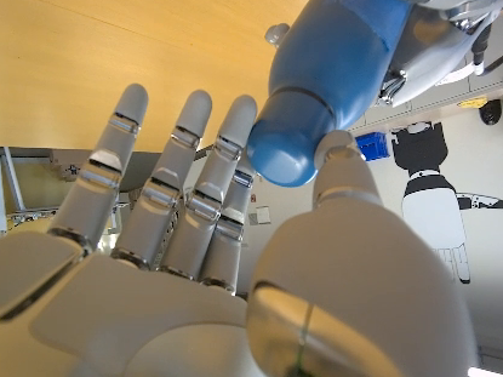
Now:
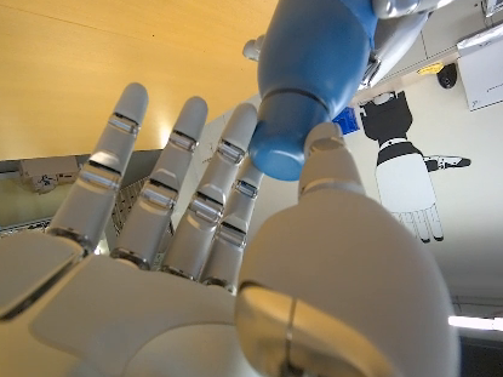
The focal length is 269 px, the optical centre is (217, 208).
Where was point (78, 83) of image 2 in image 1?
[114, 82]
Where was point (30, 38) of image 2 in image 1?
[76, 37]
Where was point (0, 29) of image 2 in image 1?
[49, 26]
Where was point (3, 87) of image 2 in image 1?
[44, 80]
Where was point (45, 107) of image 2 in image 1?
[81, 102]
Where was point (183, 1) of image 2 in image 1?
[225, 14]
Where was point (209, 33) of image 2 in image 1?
[246, 47]
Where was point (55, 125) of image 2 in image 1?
[88, 120]
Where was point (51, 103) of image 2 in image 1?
[87, 99]
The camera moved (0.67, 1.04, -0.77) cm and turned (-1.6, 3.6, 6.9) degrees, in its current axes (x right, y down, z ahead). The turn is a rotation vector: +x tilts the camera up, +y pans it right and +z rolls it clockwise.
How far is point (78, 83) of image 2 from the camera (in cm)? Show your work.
In image 1: (114, 82)
Lens distortion: small, but non-square pixels can throw off triangulation
Depth ~ 78.9 cm
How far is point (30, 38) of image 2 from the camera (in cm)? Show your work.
In image 1: (76, 37)
Lens distortion: small, but non-square pixels can throw off triangulation
Depth ~ 57.0 cm
